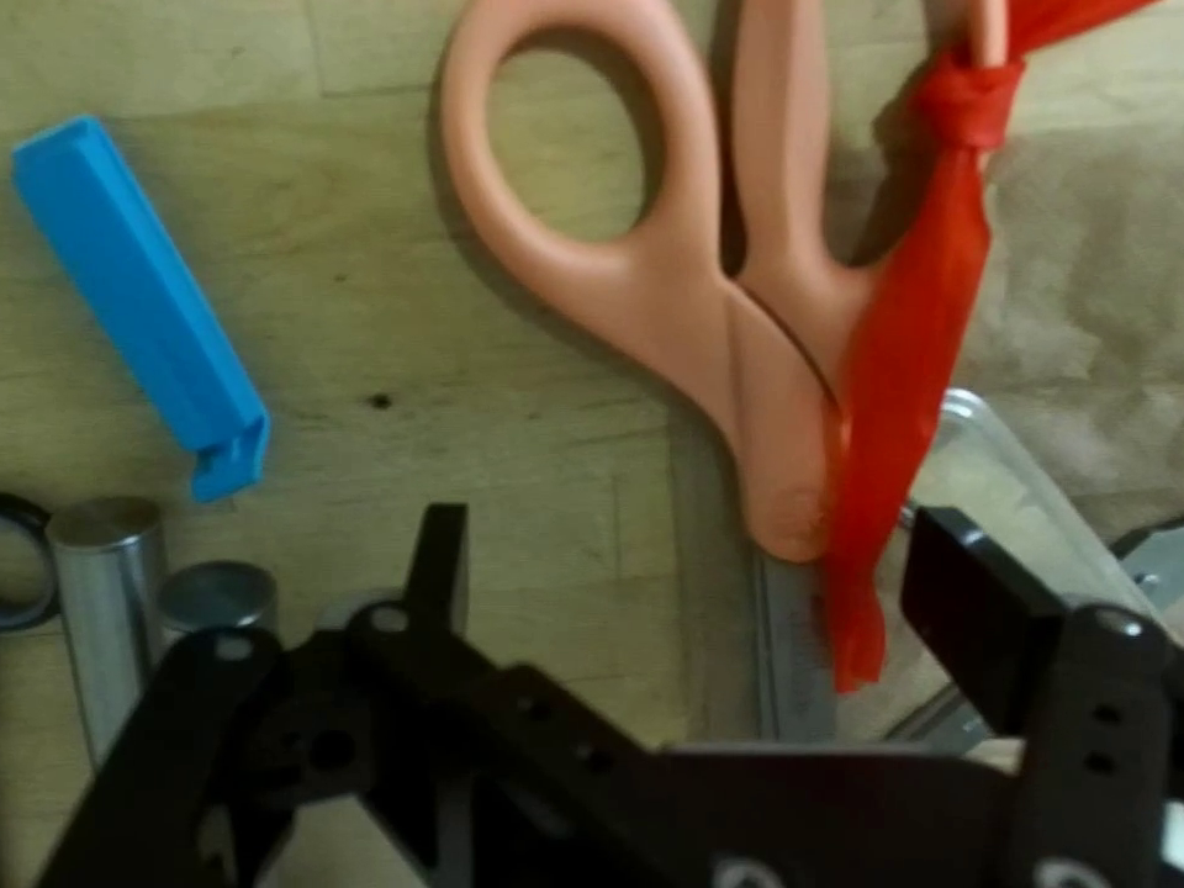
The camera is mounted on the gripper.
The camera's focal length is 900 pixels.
Give an estimate of the overall length of the blue clip. (Unit: cm) Roughly is fine. Don't use digits.
Six centimetres.

how wide is the blue clip, more than 3.7 centimetres? Return a boolean.
False

how far is it the peach scissors at (694, 334) to the red ribbon at (909, 322)
(Unit: cm) Roughly is fine. Don't use digits.
Three centimetres.

